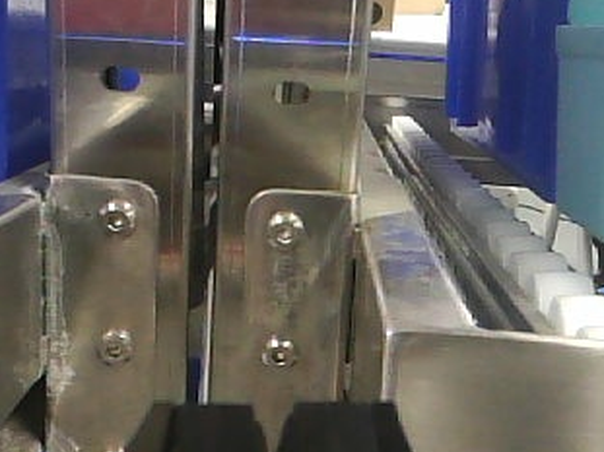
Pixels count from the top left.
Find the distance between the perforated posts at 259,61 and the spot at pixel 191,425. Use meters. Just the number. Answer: 0.222
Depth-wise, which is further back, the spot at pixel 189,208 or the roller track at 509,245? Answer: roller track at 509,245
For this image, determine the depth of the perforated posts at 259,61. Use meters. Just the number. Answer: 0.317
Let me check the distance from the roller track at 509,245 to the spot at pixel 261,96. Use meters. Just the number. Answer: 0.186
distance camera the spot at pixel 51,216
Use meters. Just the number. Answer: 0.335
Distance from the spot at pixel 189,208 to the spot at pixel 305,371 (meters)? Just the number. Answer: 0.075
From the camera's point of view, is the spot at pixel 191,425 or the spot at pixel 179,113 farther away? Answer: spot at pixel 179,113
